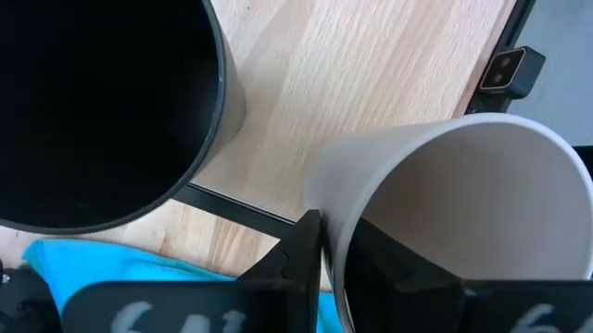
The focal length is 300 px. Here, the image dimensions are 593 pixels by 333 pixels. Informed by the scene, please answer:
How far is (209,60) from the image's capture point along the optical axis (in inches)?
7.12

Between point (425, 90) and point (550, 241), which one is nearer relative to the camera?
point (550, 241)

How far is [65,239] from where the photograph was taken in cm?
33.9

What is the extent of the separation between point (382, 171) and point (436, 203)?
0.302ft

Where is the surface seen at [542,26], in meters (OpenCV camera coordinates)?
(0.293, -0.172, 0.358)

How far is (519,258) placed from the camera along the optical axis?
0.111 m

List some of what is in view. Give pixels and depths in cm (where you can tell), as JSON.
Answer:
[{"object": "beige-tan mug", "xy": [463, 213], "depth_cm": 13.6}, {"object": "black tumbler", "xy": [102, 102]}]

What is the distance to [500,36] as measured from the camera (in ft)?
1.142

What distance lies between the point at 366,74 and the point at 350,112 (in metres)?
0.027

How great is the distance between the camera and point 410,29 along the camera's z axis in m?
0.196

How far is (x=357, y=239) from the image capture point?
80mm

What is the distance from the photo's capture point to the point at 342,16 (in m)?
0.191

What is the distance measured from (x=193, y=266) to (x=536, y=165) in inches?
13.75

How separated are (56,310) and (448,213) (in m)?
0.404

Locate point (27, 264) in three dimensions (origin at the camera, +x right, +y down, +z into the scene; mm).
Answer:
(-311, 109, 340)

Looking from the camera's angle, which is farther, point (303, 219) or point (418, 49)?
point (418, 49)

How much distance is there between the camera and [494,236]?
0.122m

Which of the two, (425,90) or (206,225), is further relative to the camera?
(206,225)
